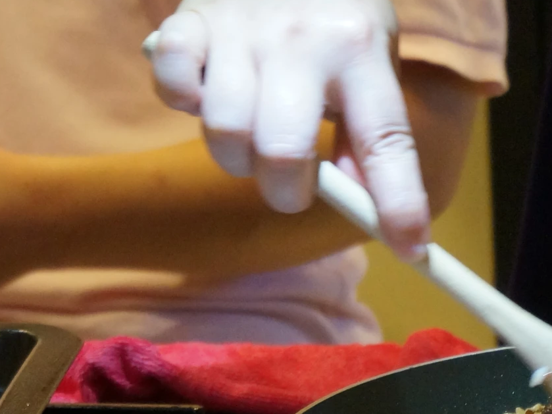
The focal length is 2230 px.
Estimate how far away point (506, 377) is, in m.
0.890
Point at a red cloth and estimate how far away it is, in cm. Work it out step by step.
Pixel: (237, 370)
Endpoints: (60, 383), (472, 349)
Span in pixels = √((472 − 60)² + (383 − 349)²) = 413 px
Actual span ≈ 18.8 cm
Depth = focal length × actual span / span in pixels = 2230 × 18.8 / 413 = 101.5 cm
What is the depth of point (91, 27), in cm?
123.8
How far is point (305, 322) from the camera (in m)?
1.314
